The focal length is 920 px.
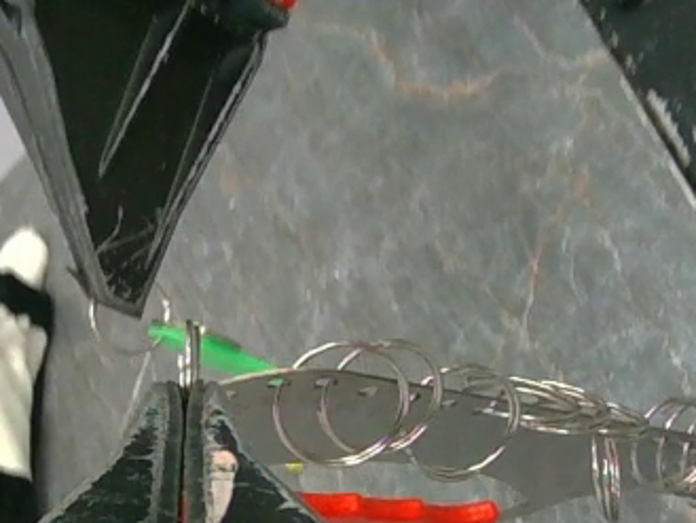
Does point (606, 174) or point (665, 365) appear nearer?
point (665, 365)

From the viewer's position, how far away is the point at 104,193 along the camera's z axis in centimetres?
22.7

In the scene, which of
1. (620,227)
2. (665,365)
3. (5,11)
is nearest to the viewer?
(5,11)

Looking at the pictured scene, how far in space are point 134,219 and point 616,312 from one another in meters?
0.28

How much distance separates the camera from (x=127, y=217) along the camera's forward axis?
0.761 ft

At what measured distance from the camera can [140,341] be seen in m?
0.68

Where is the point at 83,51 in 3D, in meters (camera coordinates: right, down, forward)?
(-0.065, -0.052, 0.219)

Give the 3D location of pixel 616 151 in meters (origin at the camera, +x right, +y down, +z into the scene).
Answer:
(0.128, -0.053, 0.476)

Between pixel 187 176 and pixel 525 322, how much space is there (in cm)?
27.2

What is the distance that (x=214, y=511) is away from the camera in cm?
9.3

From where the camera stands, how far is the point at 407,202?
1.820ft

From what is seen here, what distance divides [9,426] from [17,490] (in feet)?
0.17

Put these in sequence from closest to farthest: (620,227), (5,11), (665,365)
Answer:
1. (5,11)
2. (665,365)
3. (620,227)

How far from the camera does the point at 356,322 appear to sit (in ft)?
1.79

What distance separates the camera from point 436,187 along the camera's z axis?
544 mm

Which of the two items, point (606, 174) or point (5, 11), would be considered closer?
point (5, 11)

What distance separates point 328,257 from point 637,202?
194 millimetres

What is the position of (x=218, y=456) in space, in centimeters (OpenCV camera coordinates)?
(-1.6, 2.4, 11.1)

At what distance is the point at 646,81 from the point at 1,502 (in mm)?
506

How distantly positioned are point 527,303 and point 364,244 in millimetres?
123

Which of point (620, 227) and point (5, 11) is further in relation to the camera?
point (620, 227)

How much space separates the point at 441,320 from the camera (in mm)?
506

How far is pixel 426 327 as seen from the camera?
51.0 centimetres
